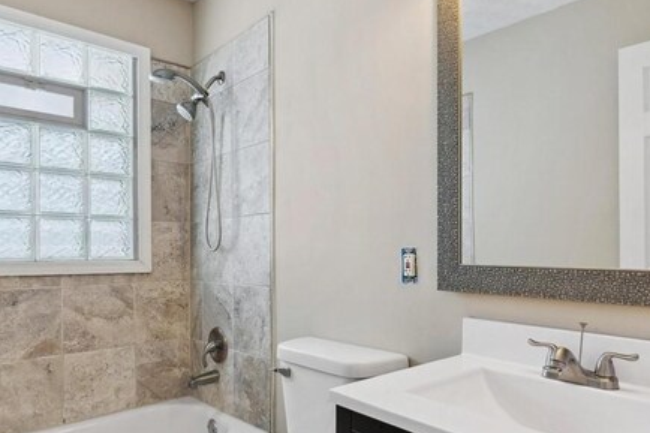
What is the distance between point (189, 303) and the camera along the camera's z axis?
8.78ft

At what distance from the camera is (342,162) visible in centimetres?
178

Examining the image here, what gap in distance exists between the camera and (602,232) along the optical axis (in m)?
1.07

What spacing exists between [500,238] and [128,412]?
6.61 feet

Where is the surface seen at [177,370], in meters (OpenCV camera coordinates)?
(-0.78, 0.82, 2.60)

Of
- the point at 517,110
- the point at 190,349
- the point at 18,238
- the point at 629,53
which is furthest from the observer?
the point at 190,349

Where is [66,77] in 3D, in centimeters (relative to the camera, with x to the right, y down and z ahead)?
(-120, -65, 240)

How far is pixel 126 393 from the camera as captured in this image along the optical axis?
7.95 ft

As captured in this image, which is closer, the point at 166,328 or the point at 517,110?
the point at 517,110

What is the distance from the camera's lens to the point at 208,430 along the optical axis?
228cm

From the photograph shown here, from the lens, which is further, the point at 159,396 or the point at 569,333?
the point at 159,396

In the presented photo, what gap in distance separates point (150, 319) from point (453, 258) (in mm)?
1768

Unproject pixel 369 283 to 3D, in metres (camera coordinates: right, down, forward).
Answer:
(0.15, 0.23, 1.65)

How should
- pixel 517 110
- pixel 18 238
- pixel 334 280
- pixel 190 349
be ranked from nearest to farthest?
1. pixel 517 110
2. pixel 334 280
3. pixel 18 238
4. pixel 190 349

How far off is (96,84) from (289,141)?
111cm

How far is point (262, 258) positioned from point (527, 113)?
4.21 feet

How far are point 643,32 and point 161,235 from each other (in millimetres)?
2263

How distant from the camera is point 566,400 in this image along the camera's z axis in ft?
3.28

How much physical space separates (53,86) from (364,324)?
6.00 feet

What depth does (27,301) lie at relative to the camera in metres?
2.21

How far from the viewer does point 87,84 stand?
2455 mm

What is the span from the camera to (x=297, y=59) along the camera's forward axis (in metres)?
2.02
